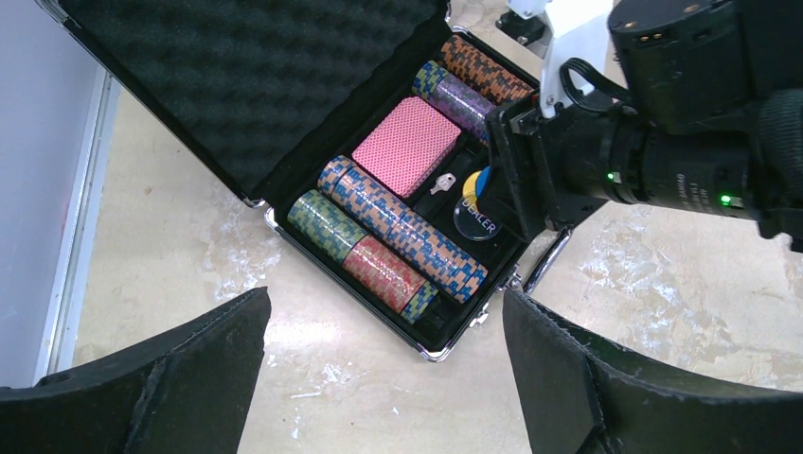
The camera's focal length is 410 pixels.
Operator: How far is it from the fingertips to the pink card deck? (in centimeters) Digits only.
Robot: 28.2
